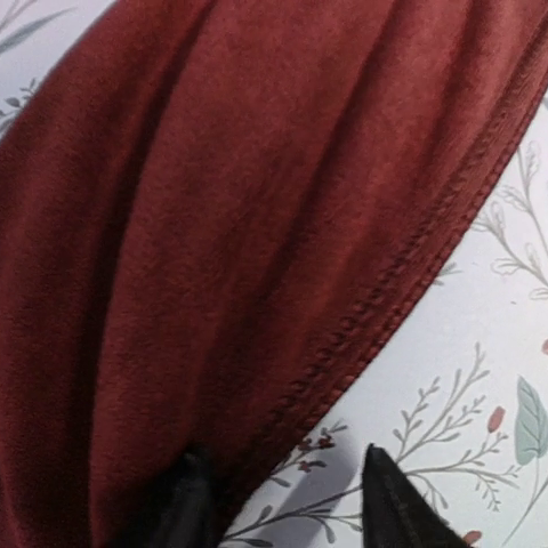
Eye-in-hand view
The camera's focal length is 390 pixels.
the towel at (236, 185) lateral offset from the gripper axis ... 1.2 cm to the left
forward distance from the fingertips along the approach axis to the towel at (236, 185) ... 3.1 cm
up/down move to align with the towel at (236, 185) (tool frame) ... 6.5 cm up
